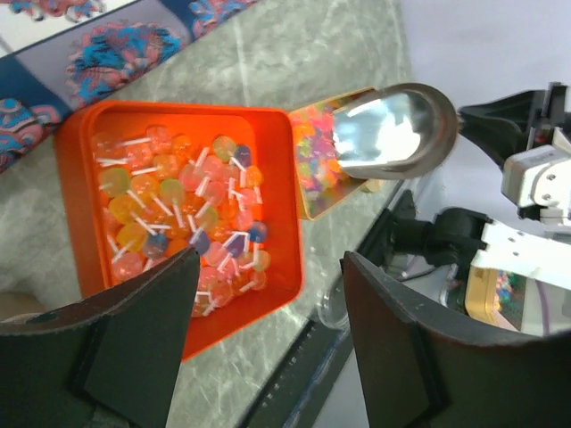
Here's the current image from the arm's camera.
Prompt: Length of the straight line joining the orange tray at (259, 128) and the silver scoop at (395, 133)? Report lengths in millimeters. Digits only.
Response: 174

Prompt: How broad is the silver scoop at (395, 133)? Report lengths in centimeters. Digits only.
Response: 14.5

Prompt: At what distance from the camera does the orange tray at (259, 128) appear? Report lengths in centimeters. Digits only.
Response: 34.8

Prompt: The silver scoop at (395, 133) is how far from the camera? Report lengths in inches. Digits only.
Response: 16.5

